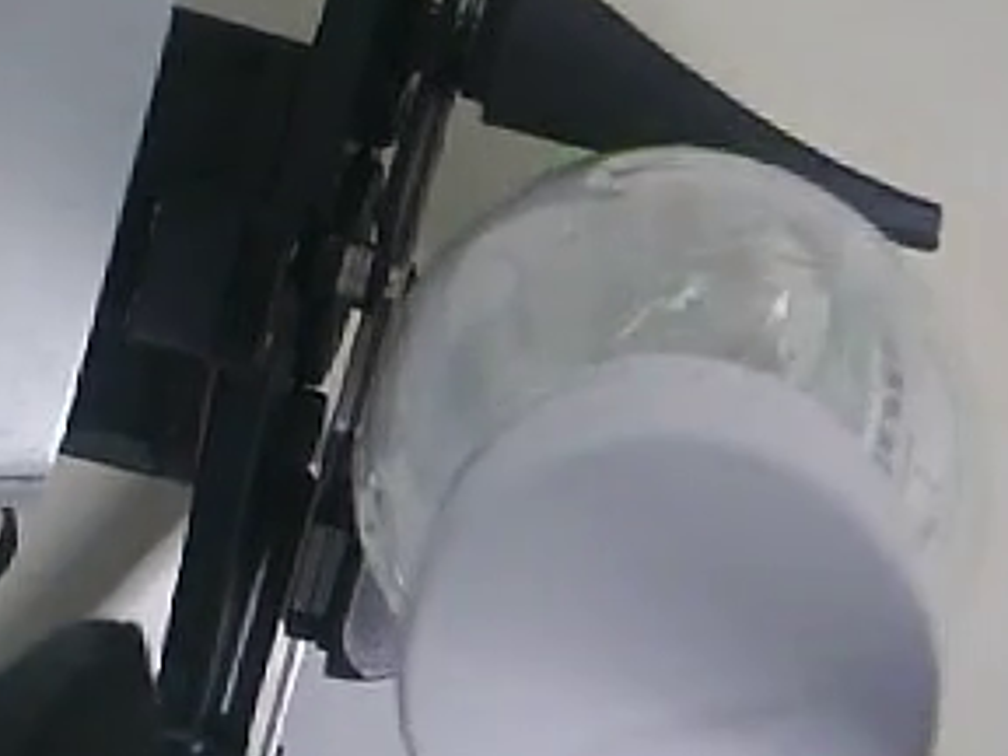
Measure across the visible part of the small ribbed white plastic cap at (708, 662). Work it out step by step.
Physical size ~ 3.6 cm
Opposite edges: (411, 610), (935, 703)
Apparent size = sqrt((935 - 411)**2 + (703 - 610)**2) = 532 px
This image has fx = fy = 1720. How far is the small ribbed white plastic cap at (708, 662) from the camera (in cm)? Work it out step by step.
Distance = focal length * physical size / apparent size = 1720 * 3.6 / 532 = 11.6 cm
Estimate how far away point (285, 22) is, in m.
0.371
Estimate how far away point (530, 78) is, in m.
0.210
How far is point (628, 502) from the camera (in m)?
0.118
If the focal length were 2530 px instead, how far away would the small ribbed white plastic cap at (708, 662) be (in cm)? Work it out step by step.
Distance = focal length * physical size / apparent size = 2530 * 3.6 / 532 = 17.1 cm
